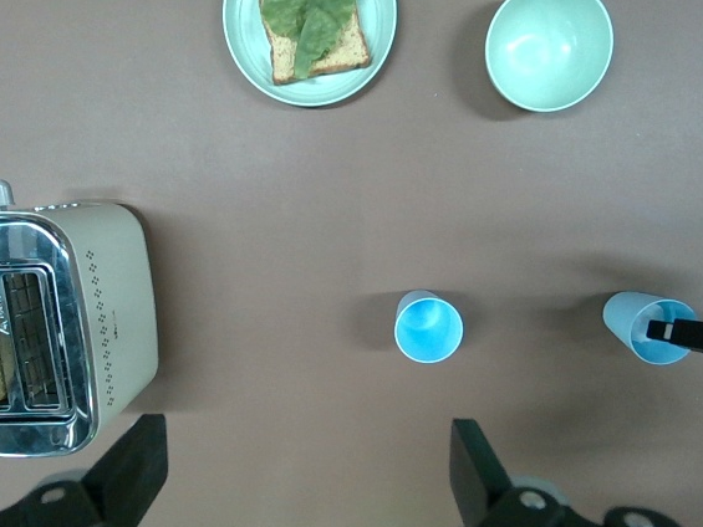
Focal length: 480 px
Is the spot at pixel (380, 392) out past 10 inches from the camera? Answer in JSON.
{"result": true}
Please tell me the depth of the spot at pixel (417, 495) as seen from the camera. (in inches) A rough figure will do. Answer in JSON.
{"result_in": 27}
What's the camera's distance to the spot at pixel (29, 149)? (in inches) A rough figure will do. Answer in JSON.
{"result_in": 24}
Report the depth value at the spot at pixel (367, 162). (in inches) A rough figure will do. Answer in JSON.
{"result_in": 24}
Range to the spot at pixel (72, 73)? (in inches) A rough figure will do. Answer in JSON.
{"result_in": 23}
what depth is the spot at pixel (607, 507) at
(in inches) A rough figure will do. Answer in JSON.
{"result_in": 27}
